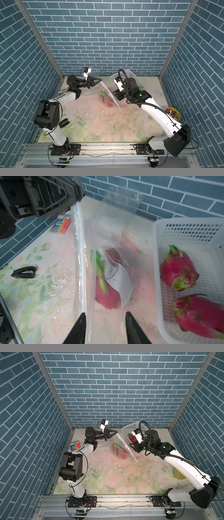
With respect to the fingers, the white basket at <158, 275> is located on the right.
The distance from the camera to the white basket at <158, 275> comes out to 27 cm.
